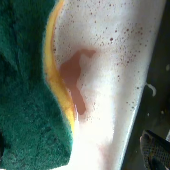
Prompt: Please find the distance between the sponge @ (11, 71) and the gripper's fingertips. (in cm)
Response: about 5.4 cm

